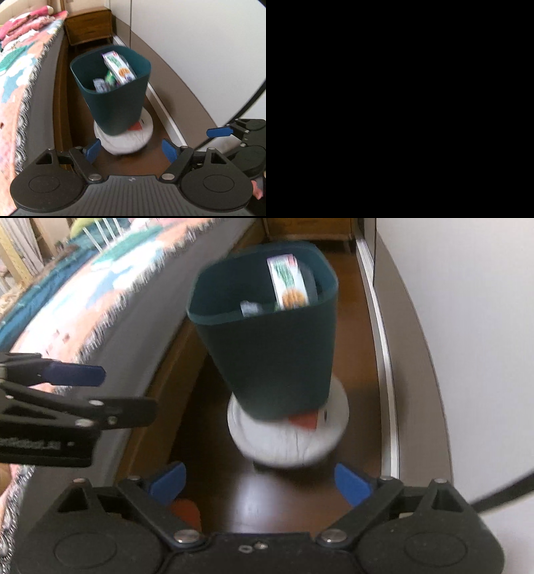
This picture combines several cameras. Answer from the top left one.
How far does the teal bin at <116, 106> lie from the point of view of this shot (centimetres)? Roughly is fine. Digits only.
36
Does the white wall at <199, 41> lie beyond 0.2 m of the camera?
Yes
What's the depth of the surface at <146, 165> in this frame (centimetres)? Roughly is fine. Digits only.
63
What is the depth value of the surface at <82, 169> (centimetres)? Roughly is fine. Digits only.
7
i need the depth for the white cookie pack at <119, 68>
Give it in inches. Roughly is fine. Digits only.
16
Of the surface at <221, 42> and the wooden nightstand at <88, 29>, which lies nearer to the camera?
surface at <221, 42>
